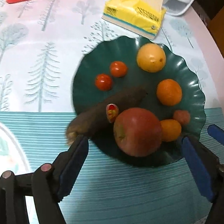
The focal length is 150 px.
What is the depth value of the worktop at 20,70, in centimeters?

21.4 centimetres.

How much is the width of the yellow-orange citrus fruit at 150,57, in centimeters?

5.3 centimetres.

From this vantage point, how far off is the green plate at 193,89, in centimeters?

29.0 centimetres.

